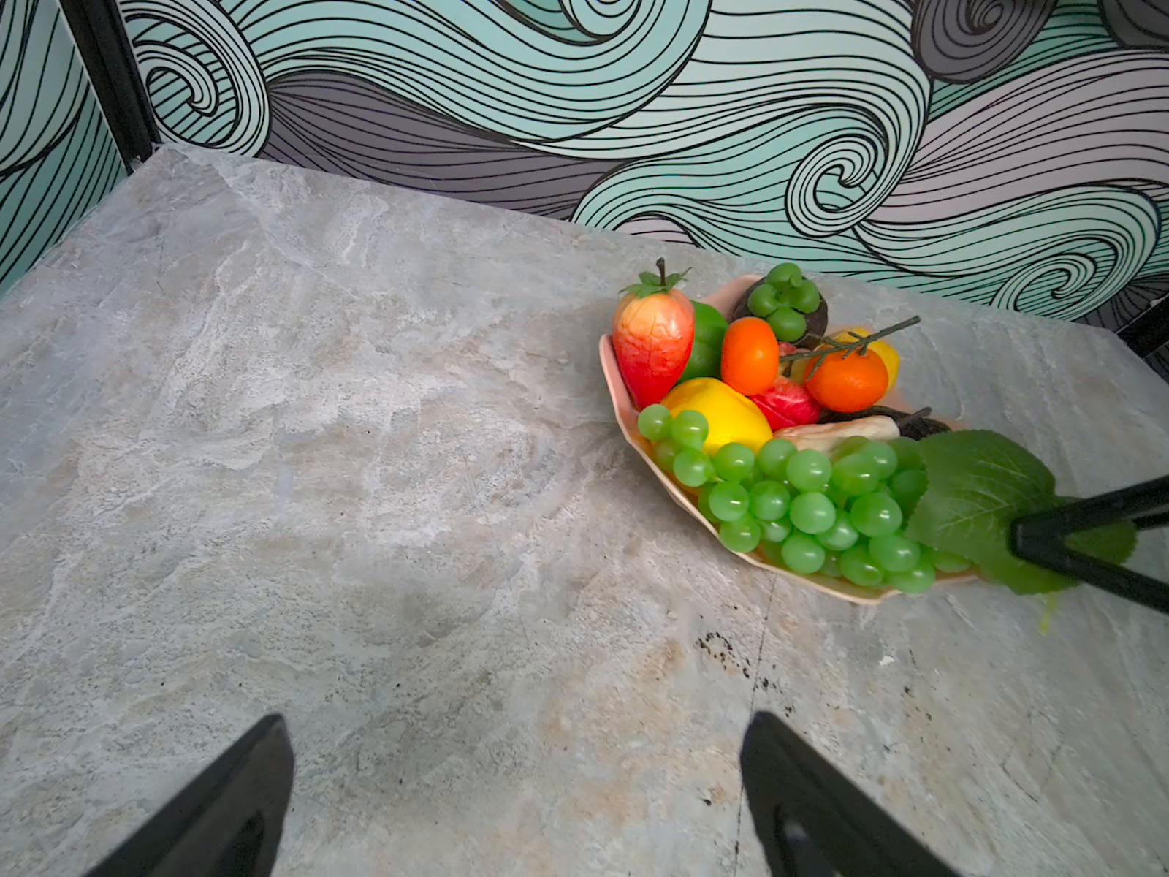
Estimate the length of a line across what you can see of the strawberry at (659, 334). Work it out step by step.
Actual size ≈ 4.7 cm
Opposite edges: (613, 334), (693, 334)
Size in the image = 693 - 613 = 80 px
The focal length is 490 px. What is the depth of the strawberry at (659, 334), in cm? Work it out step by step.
Depth = focal length * actual size / size in the image = 490 * 4.7 / 80 = 28.8 cm
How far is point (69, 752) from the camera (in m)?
0.20
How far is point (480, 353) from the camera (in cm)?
38.6
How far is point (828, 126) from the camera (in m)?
0.49
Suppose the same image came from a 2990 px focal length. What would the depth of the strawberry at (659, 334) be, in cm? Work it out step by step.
Depth = focal length * actual size / size in the image = 2990 * 4.7 / 80 = 175.7 cm
